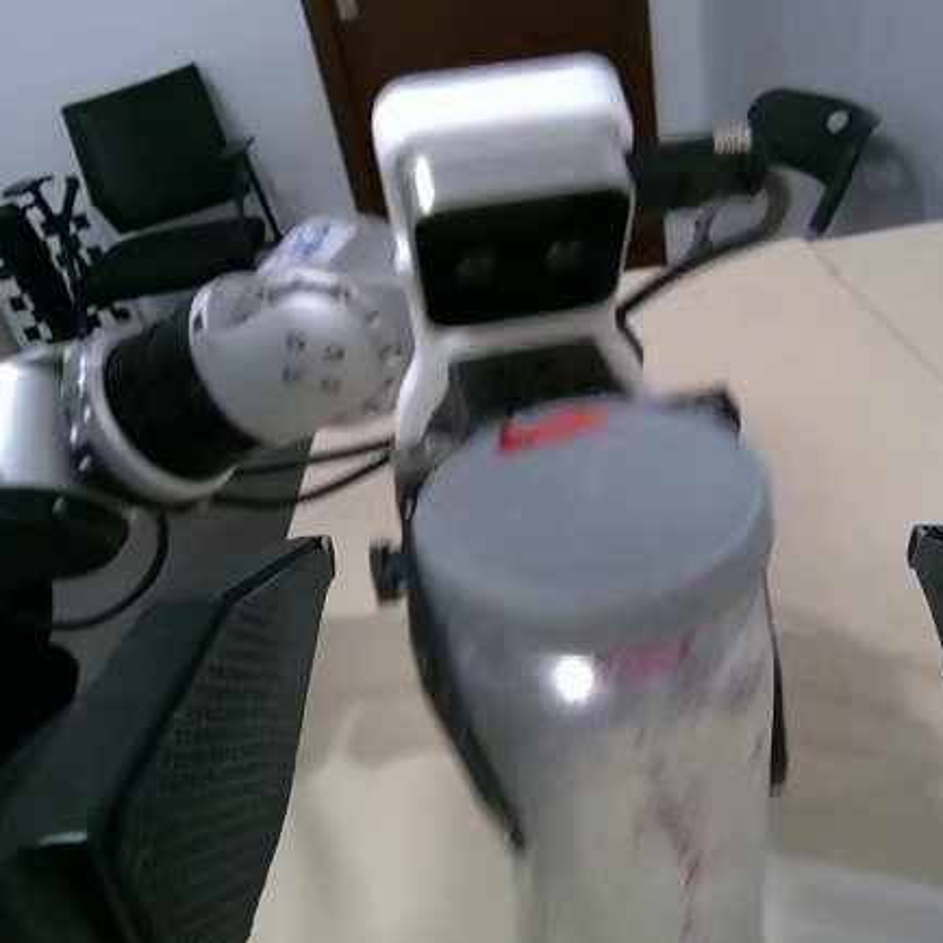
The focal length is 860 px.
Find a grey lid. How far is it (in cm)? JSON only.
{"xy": [600, 537], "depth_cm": 10.5}
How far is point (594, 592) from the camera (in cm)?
9.8
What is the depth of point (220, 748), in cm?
7.0
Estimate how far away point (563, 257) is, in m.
0.163
